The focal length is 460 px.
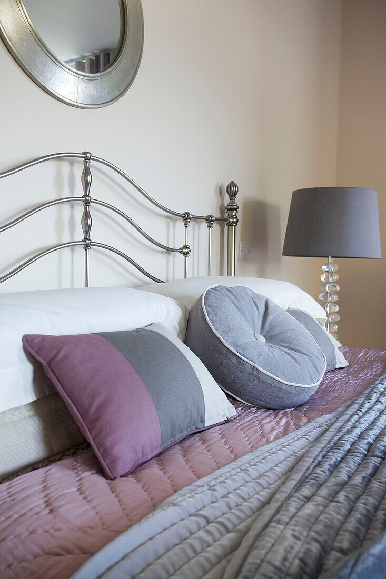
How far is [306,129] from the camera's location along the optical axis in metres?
2.93

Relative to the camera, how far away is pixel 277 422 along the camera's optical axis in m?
1.07

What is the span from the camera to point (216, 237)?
221cm

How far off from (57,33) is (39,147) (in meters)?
0.36

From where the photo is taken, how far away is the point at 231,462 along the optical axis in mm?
821

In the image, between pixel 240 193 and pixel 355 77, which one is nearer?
pixel 240 193

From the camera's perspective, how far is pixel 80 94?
1.50 meters

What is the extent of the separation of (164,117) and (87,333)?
1.16m

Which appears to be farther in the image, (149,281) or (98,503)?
(149,281)

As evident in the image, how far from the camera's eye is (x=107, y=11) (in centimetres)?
158

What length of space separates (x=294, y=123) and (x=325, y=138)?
414 millimetres

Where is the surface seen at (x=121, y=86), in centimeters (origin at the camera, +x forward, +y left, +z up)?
(164, 26, 73)

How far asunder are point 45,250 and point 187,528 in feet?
3.44

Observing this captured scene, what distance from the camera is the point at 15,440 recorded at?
33.4 inches

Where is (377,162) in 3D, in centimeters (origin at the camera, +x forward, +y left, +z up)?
(302, -123, 84)

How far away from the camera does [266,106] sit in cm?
254

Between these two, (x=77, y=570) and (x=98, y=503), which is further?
(x=98, y=503)

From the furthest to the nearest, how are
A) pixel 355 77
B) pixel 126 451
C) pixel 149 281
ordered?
pixel 355 77, pixel 149 281, pixel 126 451

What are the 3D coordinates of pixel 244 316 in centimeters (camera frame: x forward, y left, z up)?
(131, -15, -8)

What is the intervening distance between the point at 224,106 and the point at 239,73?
24cm

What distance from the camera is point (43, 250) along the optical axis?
56.1 inches

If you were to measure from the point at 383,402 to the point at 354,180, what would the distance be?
94.8 inches

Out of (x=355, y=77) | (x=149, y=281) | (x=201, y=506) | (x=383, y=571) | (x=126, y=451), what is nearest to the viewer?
(x=383, y=571)
